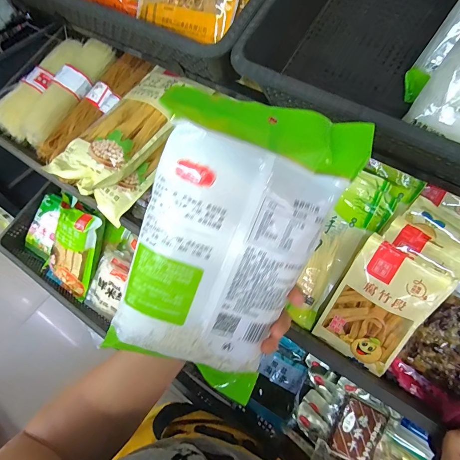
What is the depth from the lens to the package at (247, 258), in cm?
24.4
